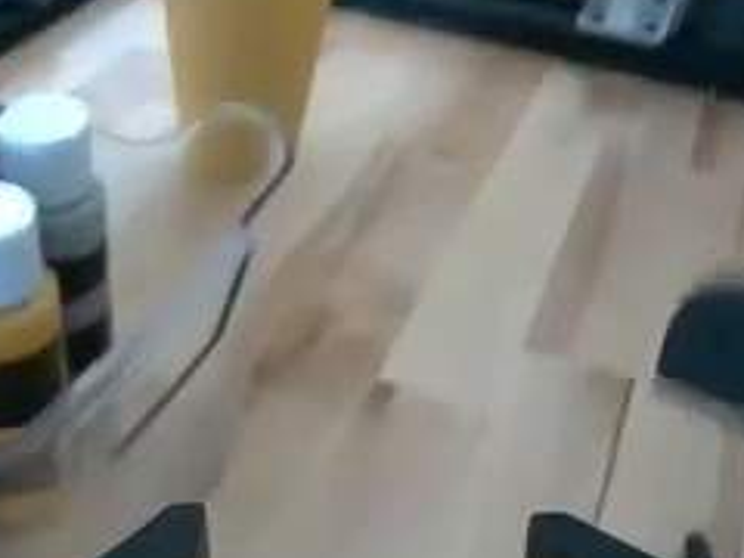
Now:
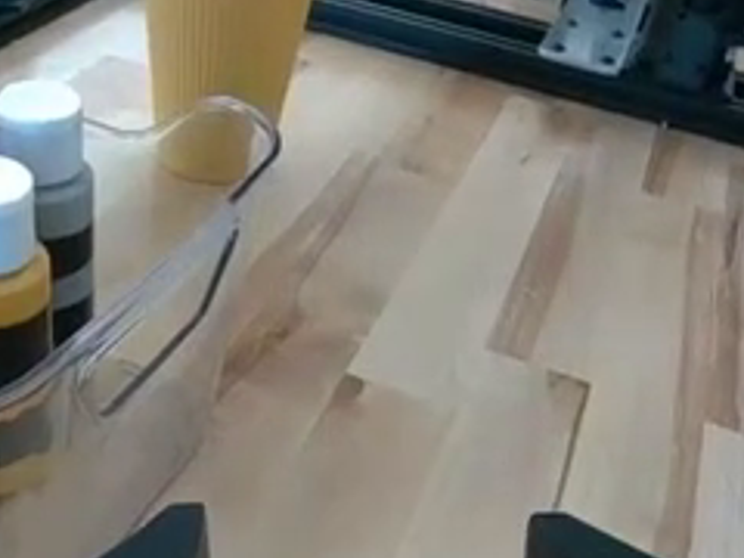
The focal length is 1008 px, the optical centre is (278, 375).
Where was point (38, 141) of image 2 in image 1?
[43, 162]
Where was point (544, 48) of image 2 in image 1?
[583, 18]
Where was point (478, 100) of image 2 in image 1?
[515, 77]
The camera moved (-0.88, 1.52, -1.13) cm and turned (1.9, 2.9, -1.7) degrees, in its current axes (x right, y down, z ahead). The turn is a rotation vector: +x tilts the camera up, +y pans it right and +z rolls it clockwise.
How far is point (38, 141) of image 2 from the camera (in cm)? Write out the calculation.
In image 1: (43, 162)
Lens distortion: small
With the camera's turn undone = (43, 162) rotated by (-1.9, -2.9, 1.7) degrees = (-4, 186)
Parallax in y = 186 − 141 = 45 px
Pixels from centre = 186 − 375 = -189 px
Depth = (focal length × move down − pixels from centre × move ahead) / parallax = (1008 × 1.52 − (-189) × (-1.13)) / 45 = (1532.16 − 213.57) / 45 = 1318.59 / 45 = 29.3 cm
